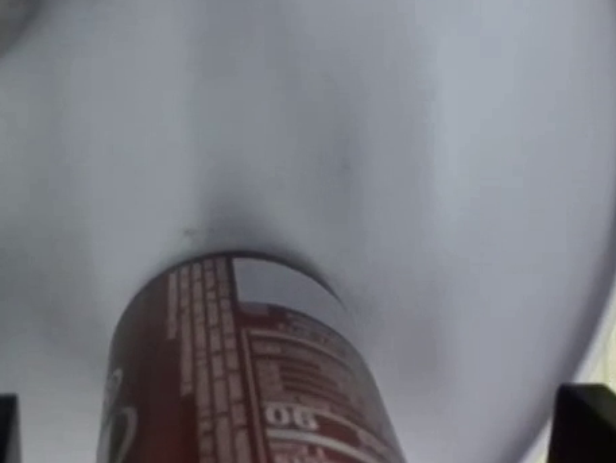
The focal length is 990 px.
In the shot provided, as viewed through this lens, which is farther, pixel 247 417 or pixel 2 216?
pixel 2 216

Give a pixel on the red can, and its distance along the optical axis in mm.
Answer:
(259, 421), 155 mm

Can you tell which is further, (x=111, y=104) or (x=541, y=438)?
(x=541, y=438)

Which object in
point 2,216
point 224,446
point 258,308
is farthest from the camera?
point 2,216

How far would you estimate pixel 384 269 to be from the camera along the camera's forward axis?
0.745ft

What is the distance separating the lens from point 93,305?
0.224 metres

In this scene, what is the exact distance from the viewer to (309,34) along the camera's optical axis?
0.210m

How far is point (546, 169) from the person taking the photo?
221 millimetres

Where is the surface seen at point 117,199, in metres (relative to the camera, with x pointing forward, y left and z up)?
(0.217, 0.042, 0.007)

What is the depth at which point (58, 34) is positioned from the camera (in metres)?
0.205

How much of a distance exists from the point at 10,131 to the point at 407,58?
8.4cm

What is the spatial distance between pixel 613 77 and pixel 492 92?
0.023 metres

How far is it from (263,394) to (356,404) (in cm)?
1.8

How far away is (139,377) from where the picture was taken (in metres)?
0.180

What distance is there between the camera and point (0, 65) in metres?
0.205

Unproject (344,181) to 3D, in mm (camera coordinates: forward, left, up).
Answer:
(220, -7, 10)

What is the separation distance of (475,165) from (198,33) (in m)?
0.064

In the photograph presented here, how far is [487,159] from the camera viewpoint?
0.220 meters
